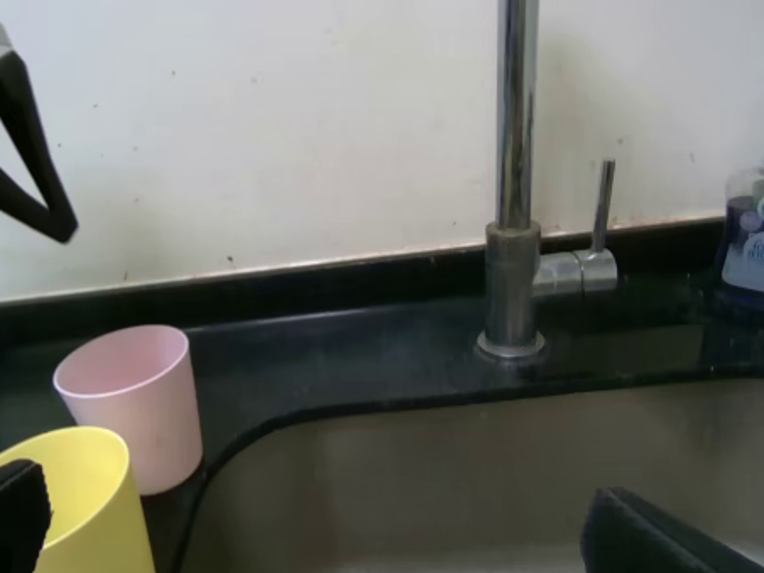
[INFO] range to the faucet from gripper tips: 33.1 cm
